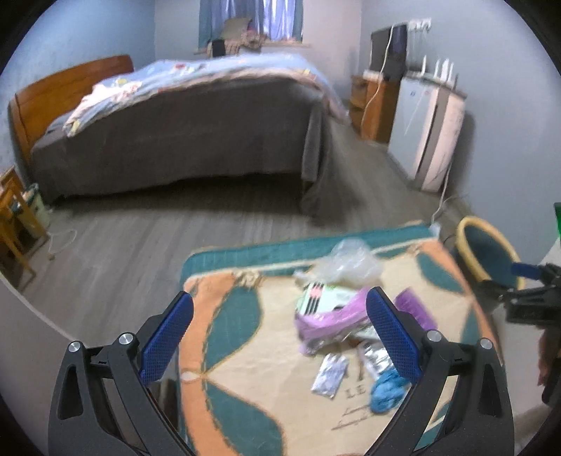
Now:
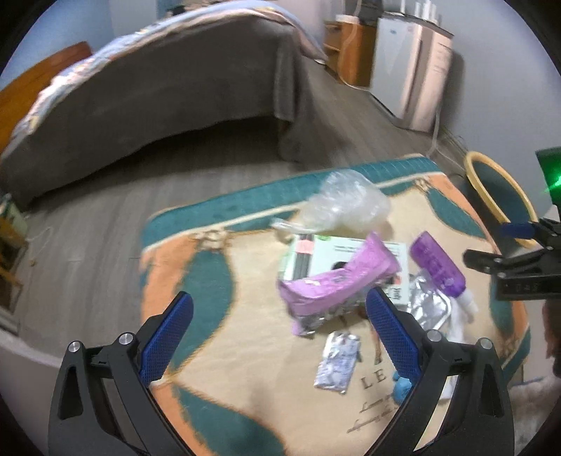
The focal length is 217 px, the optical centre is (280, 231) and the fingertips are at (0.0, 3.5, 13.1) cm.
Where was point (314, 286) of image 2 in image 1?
[319, 319]
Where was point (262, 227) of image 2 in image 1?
[286, 275]
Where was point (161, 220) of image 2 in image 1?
[204, 256]
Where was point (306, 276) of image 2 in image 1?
[314, 313]
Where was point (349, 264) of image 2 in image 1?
[346, 307]
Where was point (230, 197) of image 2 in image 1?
[263, 248]
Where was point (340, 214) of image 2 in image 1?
[344, 271]
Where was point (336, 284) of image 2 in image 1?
[335, 319]
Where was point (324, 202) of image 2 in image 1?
[333, 262]
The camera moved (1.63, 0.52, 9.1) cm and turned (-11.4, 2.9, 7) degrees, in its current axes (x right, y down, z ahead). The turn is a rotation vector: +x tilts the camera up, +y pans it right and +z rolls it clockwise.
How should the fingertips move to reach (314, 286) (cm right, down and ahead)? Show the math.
Match in image 1: (319, 319)
Lens distortion: too large to triangulate
Depth ≈ 18.5 cm
Right of the camera ≈ 3.0 cm
Down from the camera ≈ 4.9 cm
Offset = (right, down, depth) - fingertips = (3.0, 4.9, 18.5) - (0.0, 3.5, 13.1) = (3.0, 1.4, 5.4) cm
If I closed now, would that point be between the fingertips? no
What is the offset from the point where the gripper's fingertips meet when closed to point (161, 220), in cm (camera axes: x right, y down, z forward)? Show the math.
Match in image 1: (204, 256)
Lens distortion: too large to triangulate
Depth ≈ 26.4 cm
Right of the camera ≈ -16.3 cm
Down from the camera ≈ -1.5 cm
Offset = (right, down, depth) - fingertips = (-16.3, -1.5, 26.4) - (0.0, 3.5, 13.1) = (-16.3, -5.0, 13.3) cm
If I closed now, would that point be between the fingertips? no
